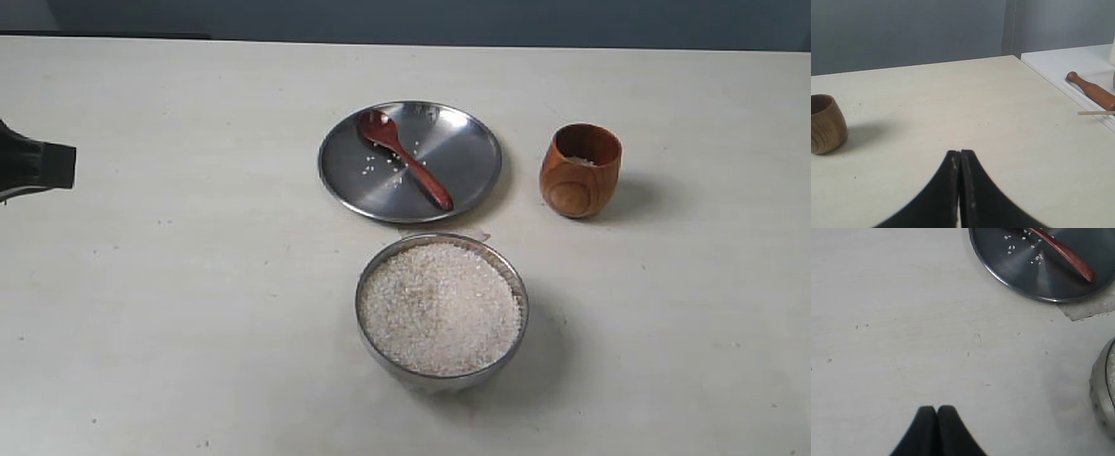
My fingers reach the spoon near x=1071, y=257 once I move 174 mm right, 27 mm up and 327 mm forward.
